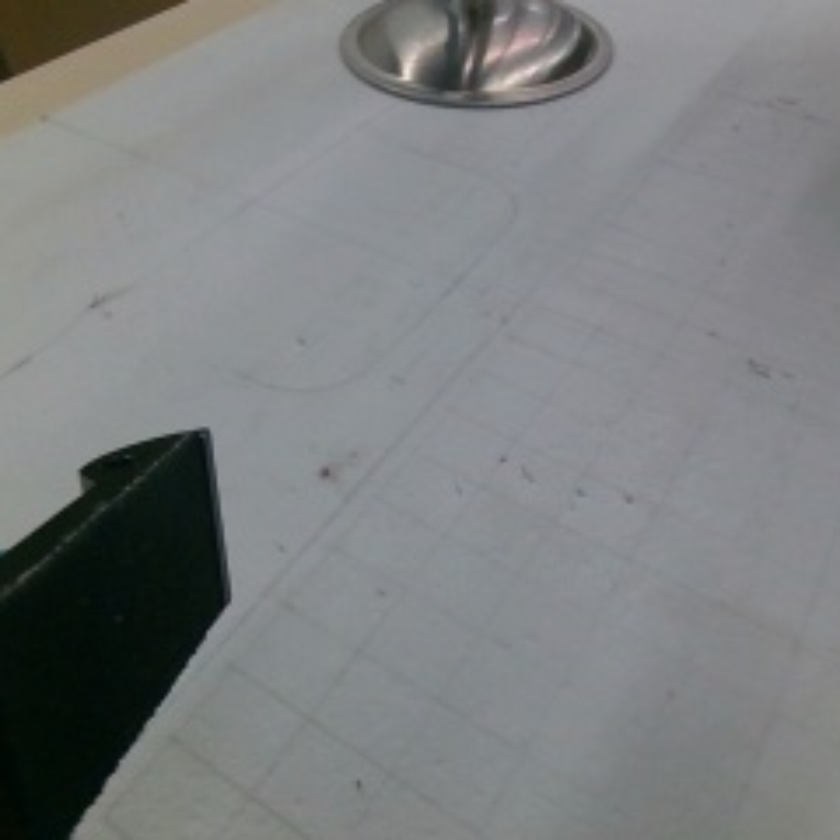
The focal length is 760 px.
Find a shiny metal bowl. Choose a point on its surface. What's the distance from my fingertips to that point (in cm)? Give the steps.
Where the fingertips would meet: pixel (576, 470), depth ~ 11.4 cm
Shiny metal bowl: pixel (470, 54), depth ~ 40.1 cm
Forward = object depth - fingertip depth = 40.1 - 11.4 = 28.7 cm
Right of the fingertips ~ -3.1 cm
Down from the fingertips ~ -20.1 cm
Straight-line distance = sqrt(forward**2 + right**2 + down**2) = sqrt(28.7**2 + (-3.1)**2 + (-20.1)**2) = 35.2 cm
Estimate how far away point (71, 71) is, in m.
0.39
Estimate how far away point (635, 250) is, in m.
0.30
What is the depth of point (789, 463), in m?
0.23
